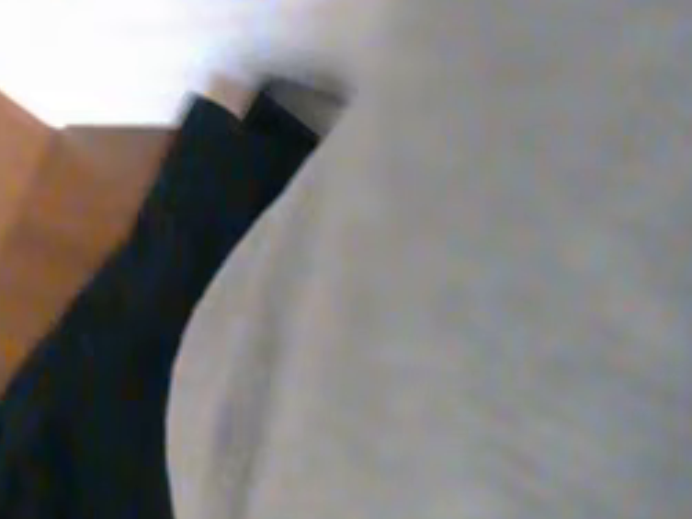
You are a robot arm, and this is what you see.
(1) From the viewpoint of this shot, is pixel column 144, row 263 under 760 millimetres away?
Solution: yes
(2) Is pixel column 232, row 178 less than 700 millimetres away from where the picture was taken?
Solution: yes
(3) Tell me the distance between pixel column 315, row 37 and pixel column 213, row 247.
Solution: roughly 93 millimetres
(4) How far is pixel column 153, row 363 from where the picture was taken?
Solution: roughly 368 millimetres
(5) What's the range from the camera to pixel column 213, row 247?
Solution: roughly 367 millimetres
